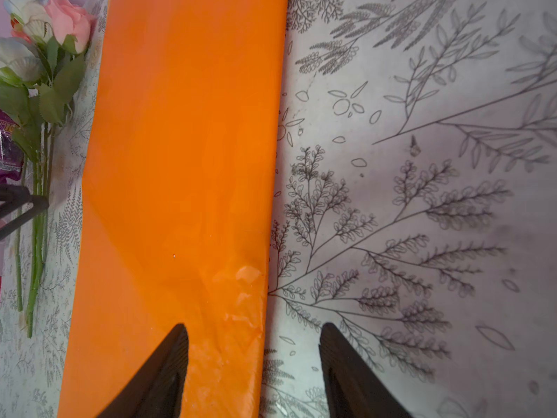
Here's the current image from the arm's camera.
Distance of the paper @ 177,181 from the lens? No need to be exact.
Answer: 181 mm.
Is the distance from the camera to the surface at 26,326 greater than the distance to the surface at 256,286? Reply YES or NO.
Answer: YES.
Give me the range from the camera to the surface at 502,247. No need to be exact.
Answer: 91 mm.
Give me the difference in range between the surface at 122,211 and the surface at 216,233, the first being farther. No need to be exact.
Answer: 65 mm.
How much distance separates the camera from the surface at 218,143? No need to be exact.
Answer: 161 mm.
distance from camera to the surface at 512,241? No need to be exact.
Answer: 90 mm.
